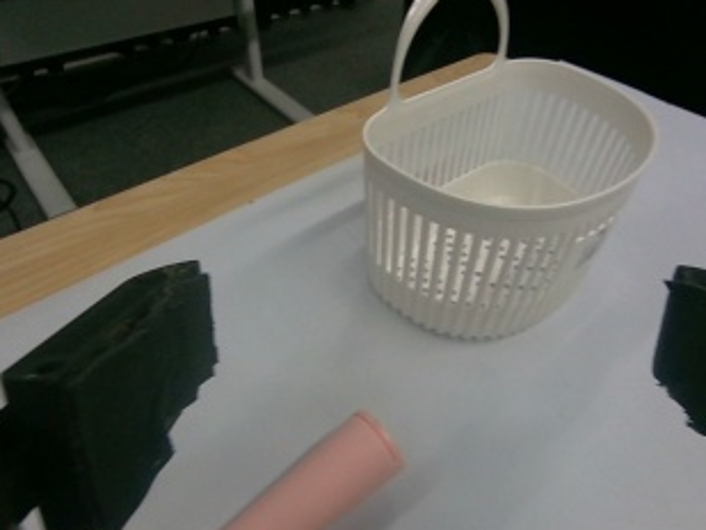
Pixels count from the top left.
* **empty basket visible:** YES
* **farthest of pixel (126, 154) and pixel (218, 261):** pixel (126, 154)
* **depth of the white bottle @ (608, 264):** no white bottle in view
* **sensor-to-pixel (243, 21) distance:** 1.67 metres
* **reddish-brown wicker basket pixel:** not in view
